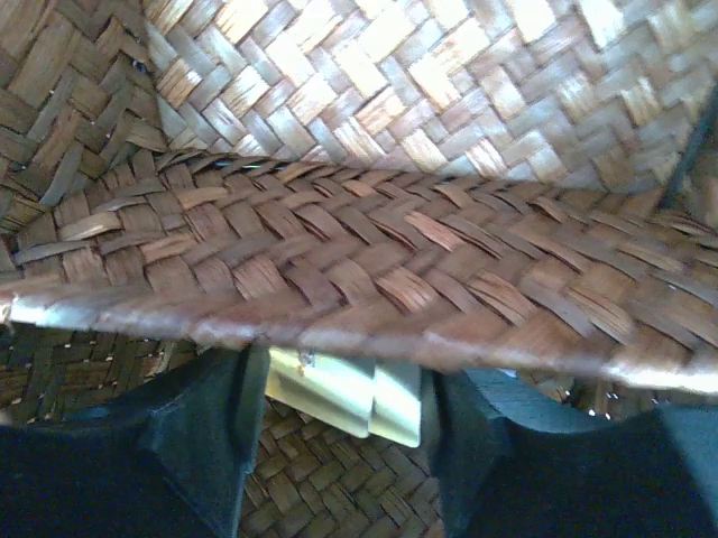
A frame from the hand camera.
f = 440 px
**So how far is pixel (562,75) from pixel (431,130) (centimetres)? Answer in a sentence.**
Measured in 3D, the distance from pixel (562,75) to pixel (431,130) is 3.6 centimetres.

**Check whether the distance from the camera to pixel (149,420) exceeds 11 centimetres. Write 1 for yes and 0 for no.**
0

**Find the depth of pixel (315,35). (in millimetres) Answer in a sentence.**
Measured from the camera, pixel (315,35) is 111 millimetres away.

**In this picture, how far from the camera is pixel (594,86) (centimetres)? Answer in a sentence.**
Pixel (594,86) sits 11.3 centimetres from the camera.

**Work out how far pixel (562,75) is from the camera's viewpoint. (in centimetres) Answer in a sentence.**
From the viewpoint of this photo, pixel (562,75) is 11.2 centimetres away.

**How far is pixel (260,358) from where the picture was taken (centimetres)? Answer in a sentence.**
In this image, the depth of pixel (260,358) is roughly 11.5 centimetres.

